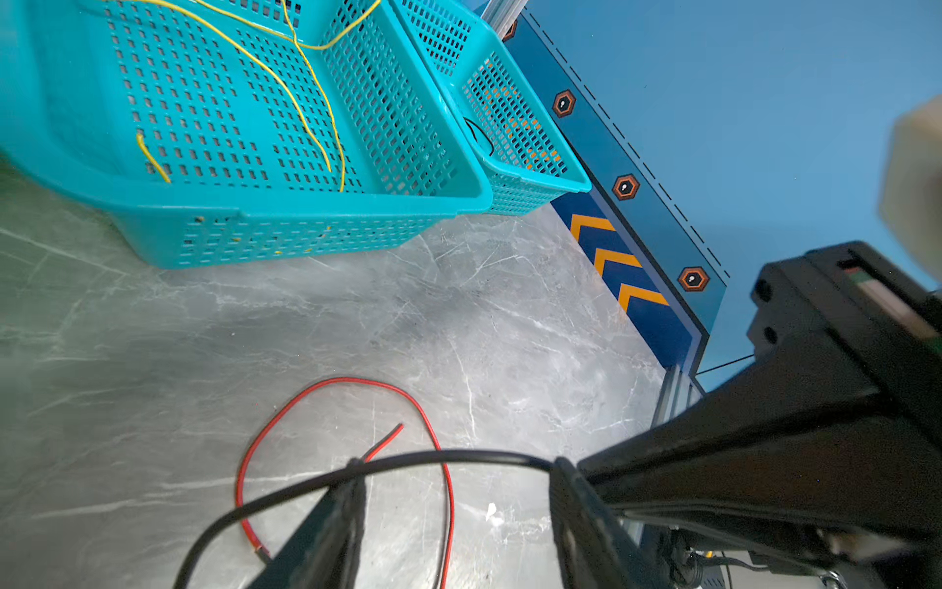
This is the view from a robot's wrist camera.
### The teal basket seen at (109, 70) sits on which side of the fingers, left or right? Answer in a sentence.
The teal basket seen at (109, 70) is positioned to the gripper's left.

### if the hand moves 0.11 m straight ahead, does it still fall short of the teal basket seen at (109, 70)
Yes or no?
Yes.

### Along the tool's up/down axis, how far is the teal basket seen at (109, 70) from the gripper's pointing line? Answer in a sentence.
The gripper's vertical error to the teal basket seen at (109, 70), expressed in its own frame, is 0.113 m up.

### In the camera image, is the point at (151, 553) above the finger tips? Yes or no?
No.

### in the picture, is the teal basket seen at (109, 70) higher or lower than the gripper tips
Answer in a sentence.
The teal basket seen at (109, 70) is higher in the picture.

